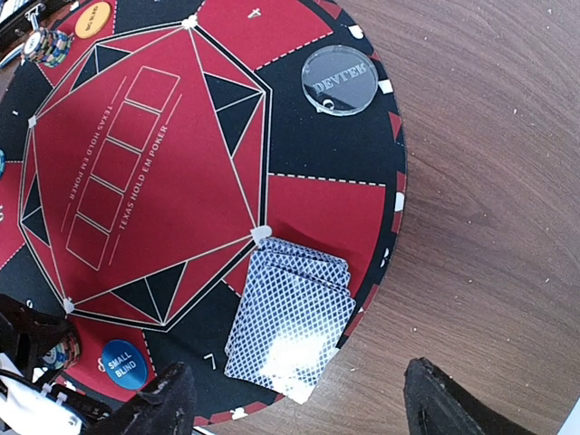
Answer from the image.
Query: How much is the distance from pixel column 461, row 169 to pixel column 228, row 12, in mm? Answer in JSON.
Result: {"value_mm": 247}
Query: Can you tell if pixel column 461, row 169 is more than 510 mm away from the camera? Answer in JSON.
Result: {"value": false}
Query: Say the depth of pixel column 228, row 12. Measure in mm. Answer in JSON.
Result: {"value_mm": 237}
Query: please estimate depth for pixel column 365, row 29
Measure in mm. Answer in JSON.
Result: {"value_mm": 233}
